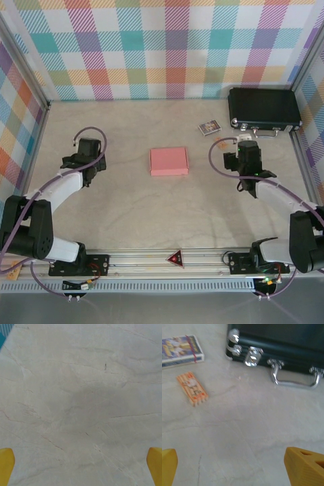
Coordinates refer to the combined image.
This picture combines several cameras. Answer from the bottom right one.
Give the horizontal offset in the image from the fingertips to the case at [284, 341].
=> Close to 9.9 cm to the right.
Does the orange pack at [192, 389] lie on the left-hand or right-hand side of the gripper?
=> Easy: left.
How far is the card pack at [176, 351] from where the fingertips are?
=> Approximately 22.7 cm.
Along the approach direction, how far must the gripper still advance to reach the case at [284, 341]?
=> About 19.9 cm, forward only.
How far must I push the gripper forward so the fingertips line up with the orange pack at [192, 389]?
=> 14.1 cm in the pointing direction.
